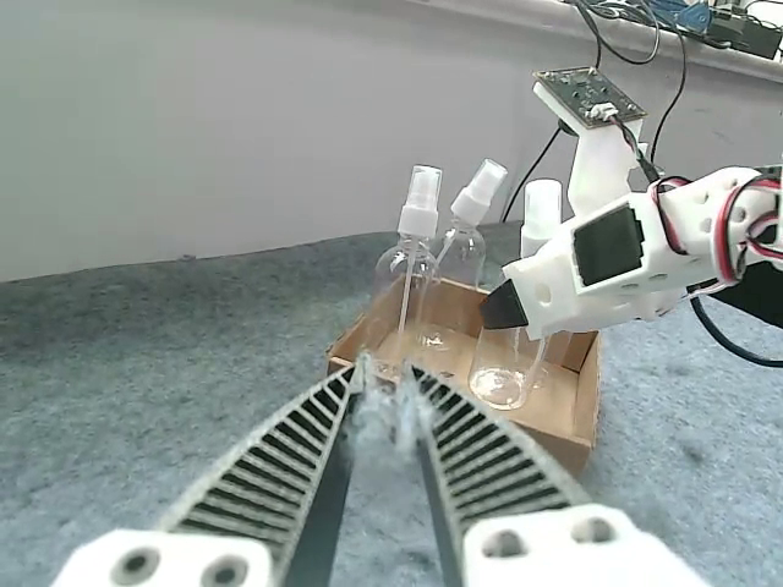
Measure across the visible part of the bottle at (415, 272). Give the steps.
Real span ≈ 4.0 cm
Edges: (375, 267), (438, 276)
Apparent span = √((438 − 375)² + (276 − 267)²) = 64 px
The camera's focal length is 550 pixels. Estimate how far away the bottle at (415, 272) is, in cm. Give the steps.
Distance from the camera = focal length × real span ÷ apparent span = 550 × 4.0 ÷ 64 = 34.4 cm
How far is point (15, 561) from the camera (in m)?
0.230
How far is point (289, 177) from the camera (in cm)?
52.0
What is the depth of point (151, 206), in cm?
45.8
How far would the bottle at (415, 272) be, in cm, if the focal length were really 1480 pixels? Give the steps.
Distance from the camera = focal length × real span ÷ apparent span = 1480 × 4.0 ÷ 64 = 92.5 cm
